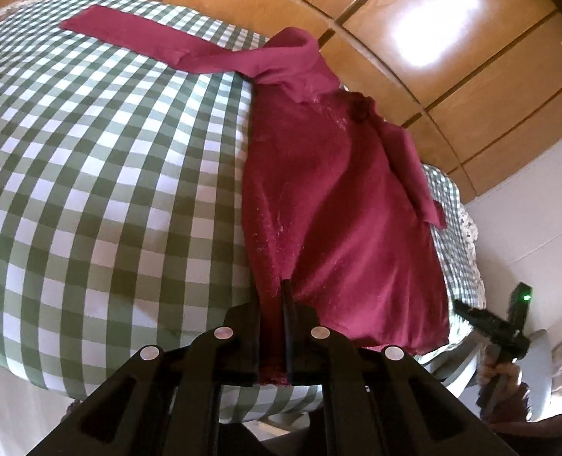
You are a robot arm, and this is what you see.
Q1. Checking: how far is the spot at pixel (305, 125) from my camera right now?
A1. 25.2 cm

Q2. Checking: how far is the spot at pixel (388, 279) from my camera right now?
A2. 21.7 cm

Q3. Checking: how far is the spot at pixel (316, 86) from my camera right now?
A3. 32.5 cm

Q4. Checking: how far is the spot at pixel (209, 352) from my camera right now?
A4. 6.4 cm

Q5. Checking: how far is the spot at pixel (215, 336) from my camera right now?
A5. 7.2 cm

